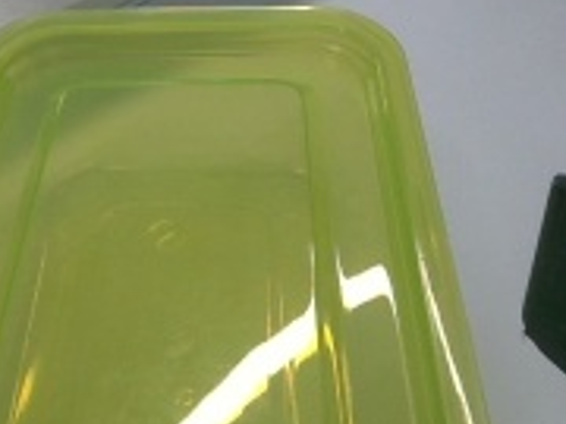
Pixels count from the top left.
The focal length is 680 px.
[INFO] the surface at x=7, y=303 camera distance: 17.8 cm
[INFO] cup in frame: no
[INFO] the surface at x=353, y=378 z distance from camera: 17.1 cm
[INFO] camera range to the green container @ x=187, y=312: 18.1 cm
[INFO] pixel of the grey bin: not in the image
